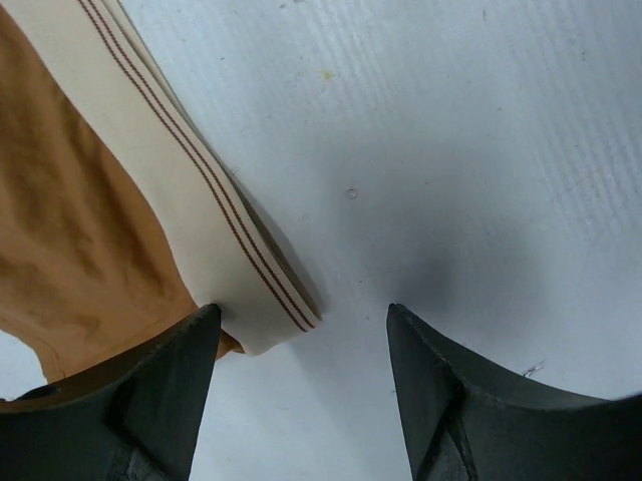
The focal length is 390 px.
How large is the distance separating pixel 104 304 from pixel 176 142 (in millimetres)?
93

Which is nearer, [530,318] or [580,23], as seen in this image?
[580,23]

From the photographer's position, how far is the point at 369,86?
12.4 cm

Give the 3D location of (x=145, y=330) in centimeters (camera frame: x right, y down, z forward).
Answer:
(-8.9, 4.2, 19.0)

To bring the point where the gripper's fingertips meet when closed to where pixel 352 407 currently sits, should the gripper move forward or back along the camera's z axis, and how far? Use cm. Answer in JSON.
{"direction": "forward", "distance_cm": 3.3}

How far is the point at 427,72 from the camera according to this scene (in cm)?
11.8

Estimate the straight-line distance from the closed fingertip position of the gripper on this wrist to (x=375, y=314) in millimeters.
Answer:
29

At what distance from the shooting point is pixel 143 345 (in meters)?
0.101

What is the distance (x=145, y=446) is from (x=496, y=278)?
0.383 ft

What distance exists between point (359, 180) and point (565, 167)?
64 millimetres

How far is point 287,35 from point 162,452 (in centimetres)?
12.4

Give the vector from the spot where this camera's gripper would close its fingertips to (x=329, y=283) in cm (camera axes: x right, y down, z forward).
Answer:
(0.9, -0.9, 1.0)

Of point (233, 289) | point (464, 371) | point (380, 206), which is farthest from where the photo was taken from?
point (233, 289)

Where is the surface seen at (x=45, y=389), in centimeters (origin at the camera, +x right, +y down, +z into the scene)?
(-5.3, 2.8, 7.3)

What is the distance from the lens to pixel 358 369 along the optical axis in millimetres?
171

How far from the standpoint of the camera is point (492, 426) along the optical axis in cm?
6.0

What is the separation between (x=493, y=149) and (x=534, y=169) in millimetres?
14

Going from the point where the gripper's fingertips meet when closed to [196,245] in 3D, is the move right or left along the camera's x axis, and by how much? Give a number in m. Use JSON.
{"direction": "left", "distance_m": 0.046}

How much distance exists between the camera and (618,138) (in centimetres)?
11.1

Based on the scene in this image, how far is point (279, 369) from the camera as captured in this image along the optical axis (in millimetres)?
185

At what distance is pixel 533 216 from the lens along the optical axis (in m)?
0.126

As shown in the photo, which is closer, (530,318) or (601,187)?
(601,187)

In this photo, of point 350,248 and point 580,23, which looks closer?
point 580,23

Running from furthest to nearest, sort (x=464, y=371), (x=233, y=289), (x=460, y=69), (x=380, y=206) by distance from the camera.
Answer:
(x=233, y=289) > (x=380, y=206) > (x=460, y=69) > (x=464, y=371)

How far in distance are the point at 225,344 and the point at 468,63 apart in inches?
5.84

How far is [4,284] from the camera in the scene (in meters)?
0.193

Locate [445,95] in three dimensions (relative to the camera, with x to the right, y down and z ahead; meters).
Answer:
(0.036, -0.045, 0.119)
